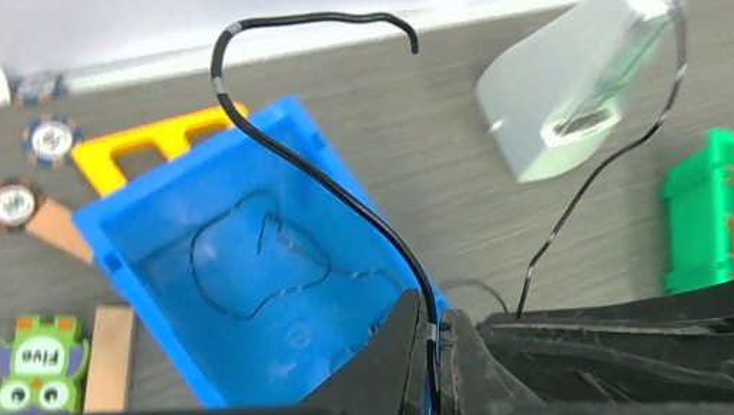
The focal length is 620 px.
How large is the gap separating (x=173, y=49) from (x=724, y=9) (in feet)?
1.90

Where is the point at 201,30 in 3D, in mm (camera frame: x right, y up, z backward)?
(-132, 143, -531)

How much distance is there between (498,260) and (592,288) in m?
0.09

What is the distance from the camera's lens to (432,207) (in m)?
0.53

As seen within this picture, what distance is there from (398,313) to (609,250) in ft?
1.53

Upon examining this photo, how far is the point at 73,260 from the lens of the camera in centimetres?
47.6

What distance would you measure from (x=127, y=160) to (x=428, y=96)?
25.4 centimetres

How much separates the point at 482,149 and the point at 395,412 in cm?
49.5

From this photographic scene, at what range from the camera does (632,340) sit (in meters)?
0.16

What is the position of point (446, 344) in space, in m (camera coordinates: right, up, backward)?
(0.014, -0.024, -0.108)

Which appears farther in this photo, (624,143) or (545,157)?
(624,143)

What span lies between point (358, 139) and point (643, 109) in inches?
11.56

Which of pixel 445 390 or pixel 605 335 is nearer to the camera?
pixel 445 390

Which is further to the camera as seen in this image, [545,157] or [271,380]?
[545,157]

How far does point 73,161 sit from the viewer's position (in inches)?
19.63

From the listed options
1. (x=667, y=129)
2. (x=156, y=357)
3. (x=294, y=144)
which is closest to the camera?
(x=294, y=144)

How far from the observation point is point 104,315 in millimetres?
452

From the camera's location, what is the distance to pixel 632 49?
1.361 ft

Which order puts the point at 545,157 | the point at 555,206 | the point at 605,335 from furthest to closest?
1. the point at 555,206
2. the point at 545,157
3. the point at 605,335

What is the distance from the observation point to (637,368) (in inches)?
5.88

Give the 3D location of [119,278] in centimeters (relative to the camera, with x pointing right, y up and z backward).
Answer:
(-13.9, -4.1, -36.9)

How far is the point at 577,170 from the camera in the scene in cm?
56.2

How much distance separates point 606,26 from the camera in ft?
1.33
